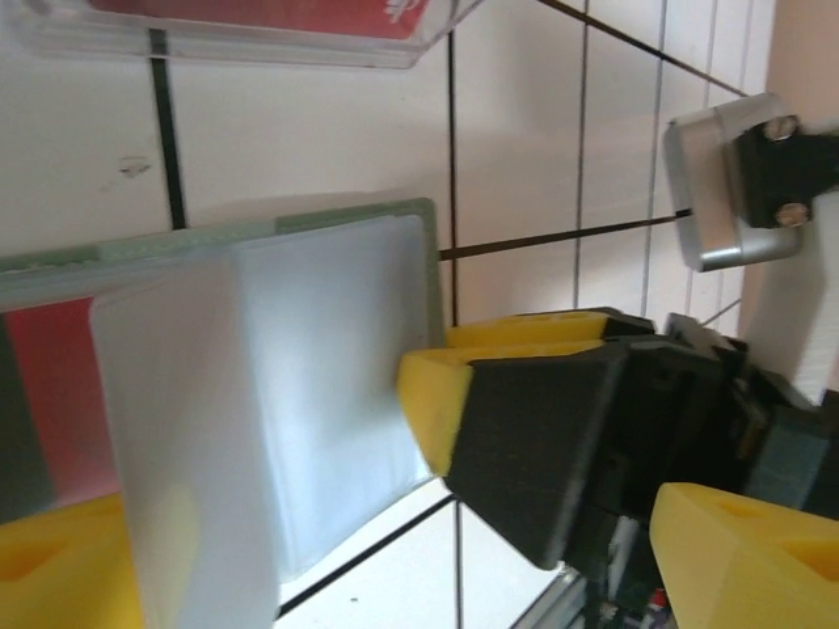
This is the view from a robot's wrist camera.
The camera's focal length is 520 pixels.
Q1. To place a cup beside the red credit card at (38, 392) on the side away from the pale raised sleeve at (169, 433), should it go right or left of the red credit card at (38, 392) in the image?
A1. left

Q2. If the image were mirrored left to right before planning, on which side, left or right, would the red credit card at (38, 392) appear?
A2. right

